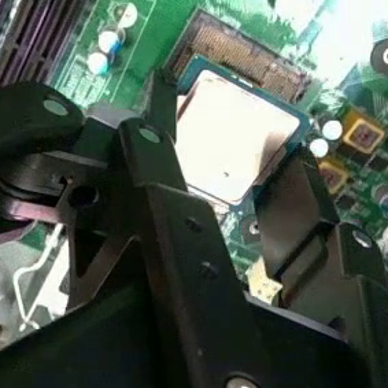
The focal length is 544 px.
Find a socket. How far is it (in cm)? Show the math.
Location: (244, 58)
Edge pixels: (178, 37), (293, 101)
Size in the image = √((293 - 178)² + (101 - 37)²) = 132 px
Real size ≈ 4.1 cm
Depth = focal length · real size / size in the image = 544 · 4.1 / 132 = 16.9 cm
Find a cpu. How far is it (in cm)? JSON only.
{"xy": [231, 128], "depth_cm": 14.8}
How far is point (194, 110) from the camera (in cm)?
14.5
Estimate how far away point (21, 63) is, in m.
0.162
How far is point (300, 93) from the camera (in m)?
0.170
